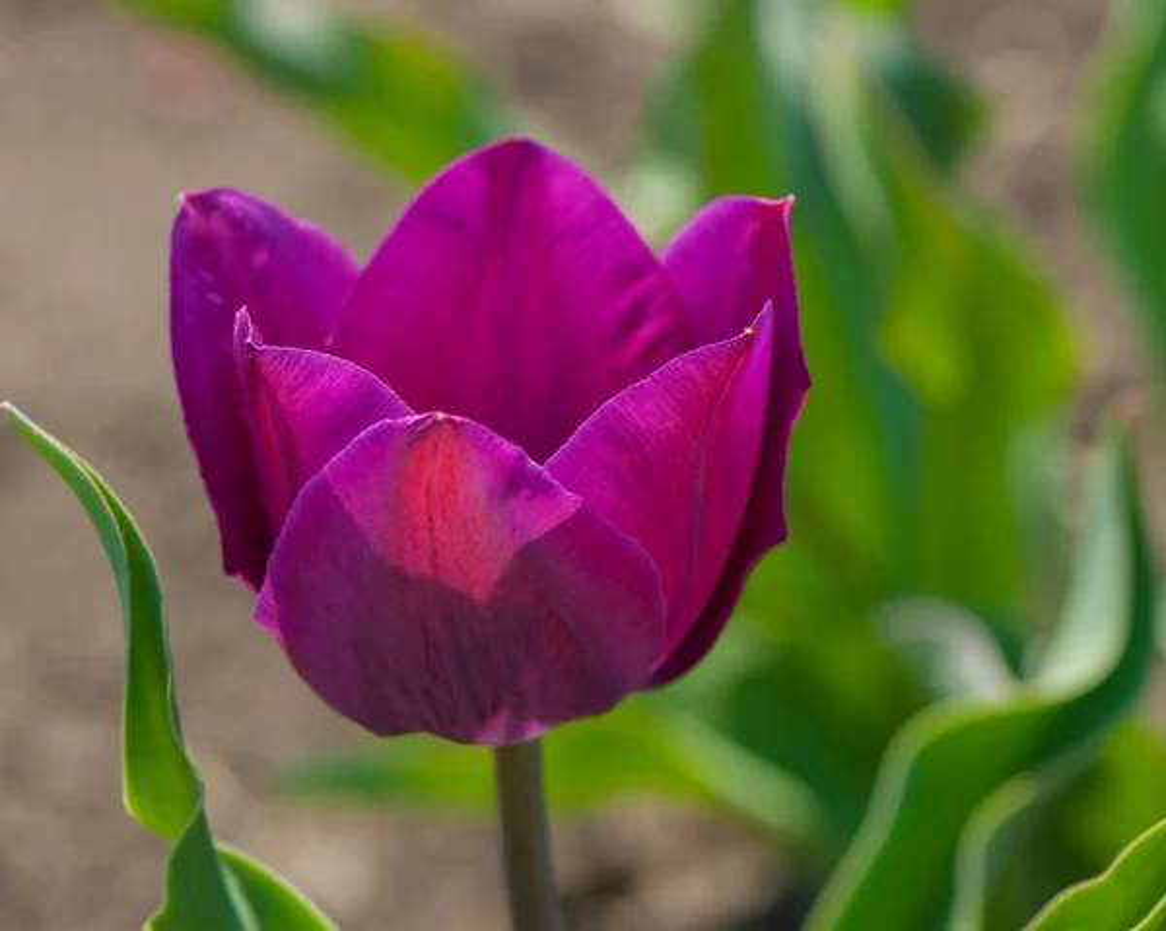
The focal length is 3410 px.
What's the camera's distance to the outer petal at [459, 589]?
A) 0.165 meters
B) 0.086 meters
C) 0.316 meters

C

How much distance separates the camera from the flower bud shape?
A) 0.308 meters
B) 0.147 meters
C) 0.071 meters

A

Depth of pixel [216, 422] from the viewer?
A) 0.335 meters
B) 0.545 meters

A

